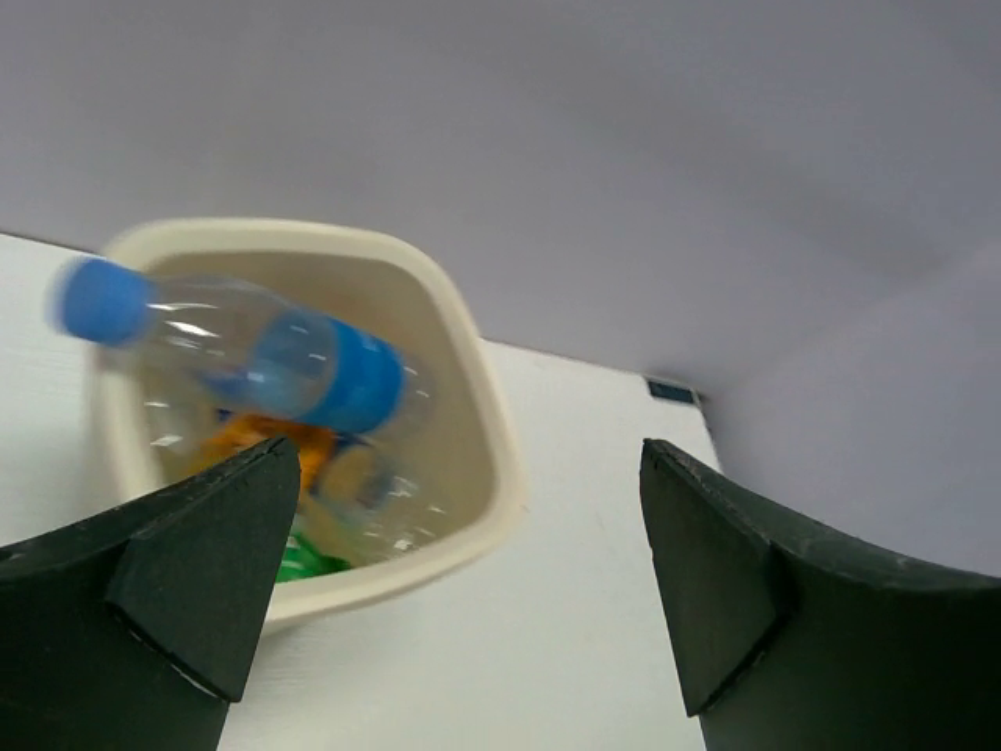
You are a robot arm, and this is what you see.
How wide does the hand have to open to take the bottle at <269, 355>?
=> 6.6 cm
what is distance of the bottle at <269, 355> to the camera
=> 32.0 cm
Can you see whether the blue cap at <105, 296> or the bin at <363, 277> is farther from the camera?
=> The bin
